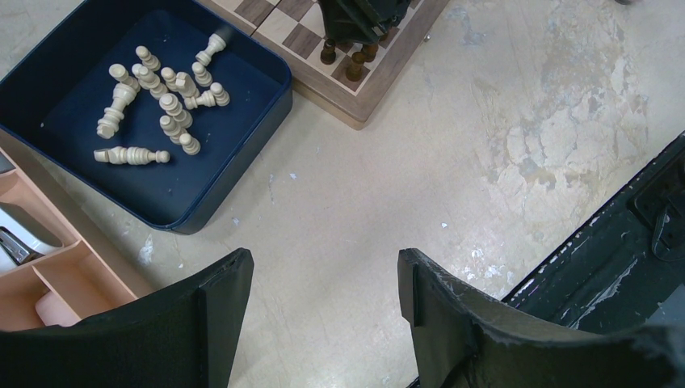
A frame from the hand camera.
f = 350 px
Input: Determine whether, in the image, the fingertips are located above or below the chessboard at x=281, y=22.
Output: Below
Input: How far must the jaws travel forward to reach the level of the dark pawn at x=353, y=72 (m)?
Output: Roughly 0.244 metres
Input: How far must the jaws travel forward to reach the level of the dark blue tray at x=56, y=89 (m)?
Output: Roughly 0.208 metres
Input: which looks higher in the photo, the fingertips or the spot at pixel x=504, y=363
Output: The fingertips
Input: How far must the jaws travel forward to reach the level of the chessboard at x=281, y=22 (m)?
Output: Roughly 0.290 metres
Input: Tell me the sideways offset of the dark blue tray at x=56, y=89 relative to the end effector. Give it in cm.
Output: Left by 26.4 centimetres
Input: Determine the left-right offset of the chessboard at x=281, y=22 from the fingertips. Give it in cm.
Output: Left by 6.0 centimetres
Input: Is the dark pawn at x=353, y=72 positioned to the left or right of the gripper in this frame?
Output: Right
